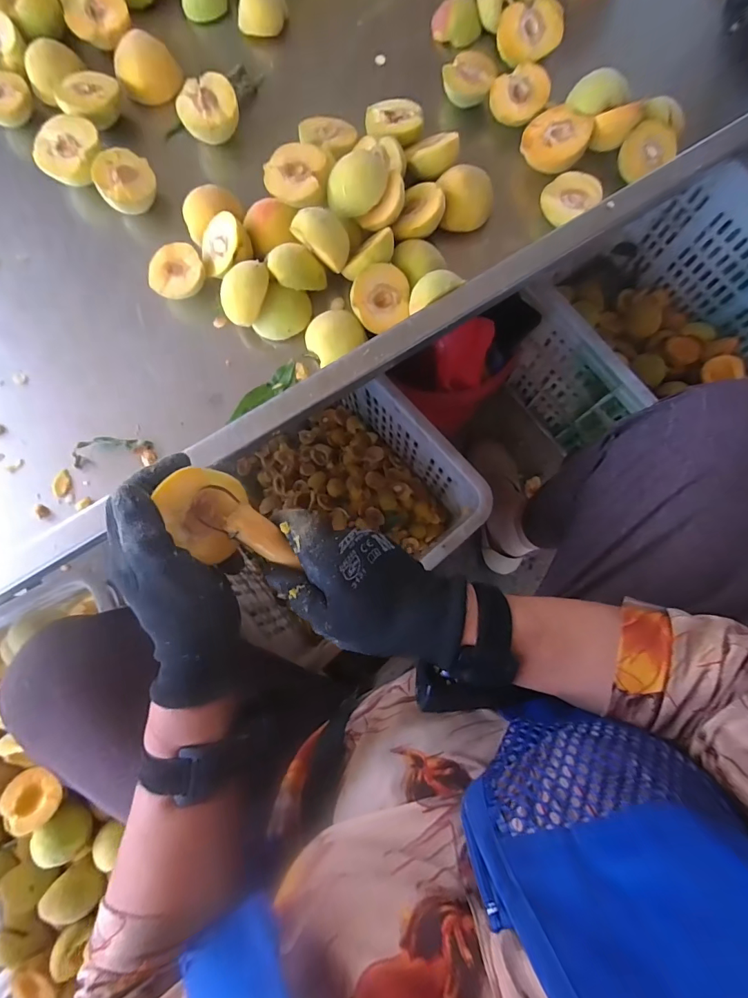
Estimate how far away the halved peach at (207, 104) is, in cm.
46.5
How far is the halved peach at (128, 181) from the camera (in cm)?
45.2
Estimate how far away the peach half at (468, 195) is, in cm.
43.5
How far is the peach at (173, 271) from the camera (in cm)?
43.4
